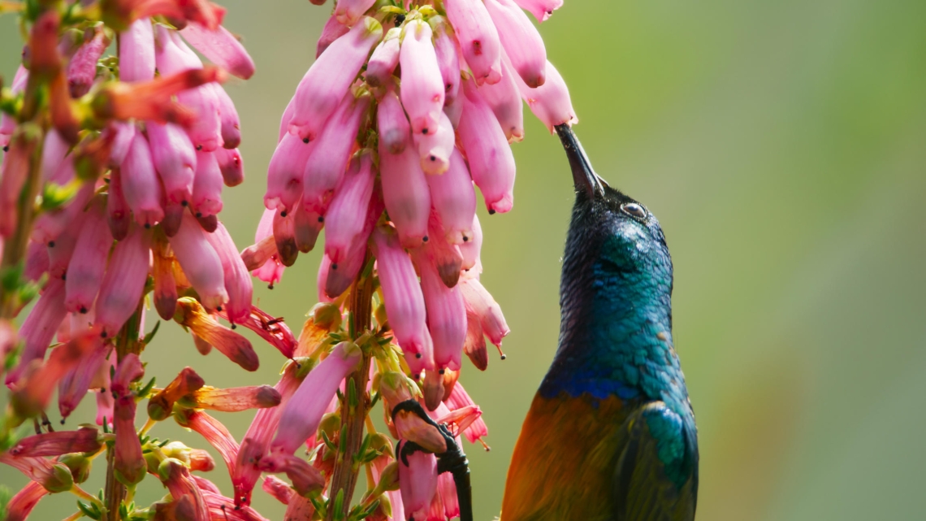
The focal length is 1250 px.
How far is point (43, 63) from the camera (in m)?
0.133
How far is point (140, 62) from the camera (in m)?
0.181
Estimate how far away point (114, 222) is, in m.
0.183
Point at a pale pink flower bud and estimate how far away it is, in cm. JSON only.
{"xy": [403, 301], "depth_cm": 19.6}
